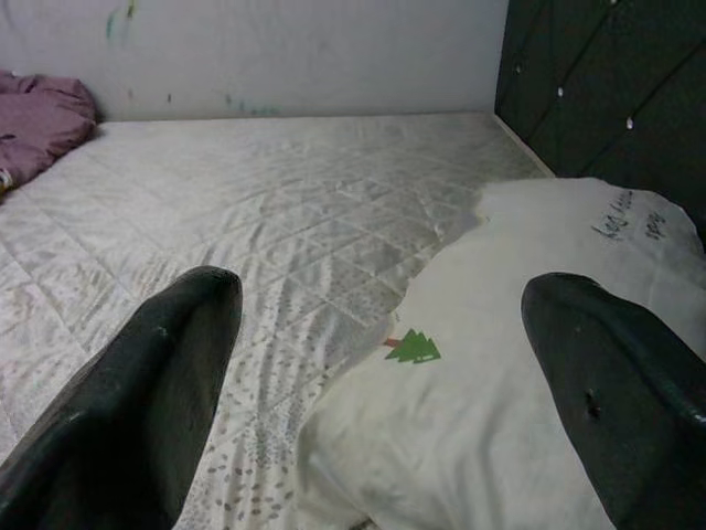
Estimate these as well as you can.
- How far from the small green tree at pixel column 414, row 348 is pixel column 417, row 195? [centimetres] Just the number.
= 59.2
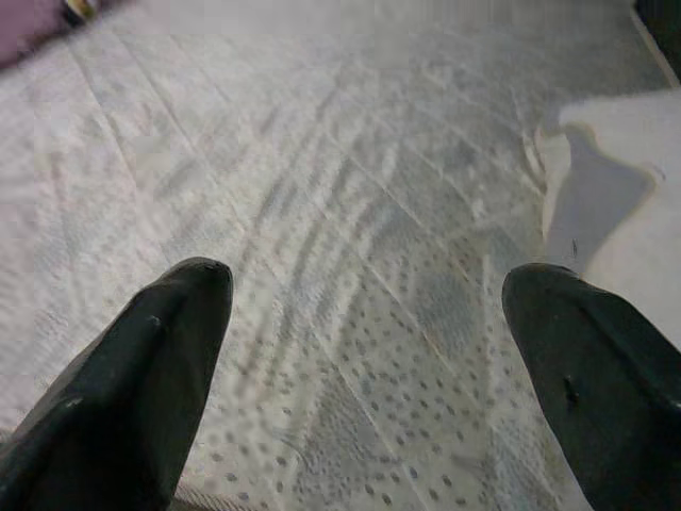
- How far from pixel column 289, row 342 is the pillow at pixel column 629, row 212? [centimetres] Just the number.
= 33.6
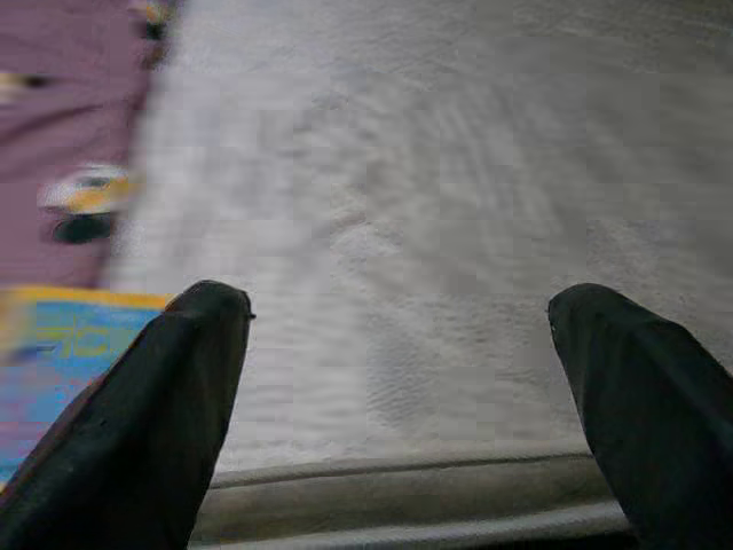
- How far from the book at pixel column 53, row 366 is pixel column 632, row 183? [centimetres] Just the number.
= 65.1
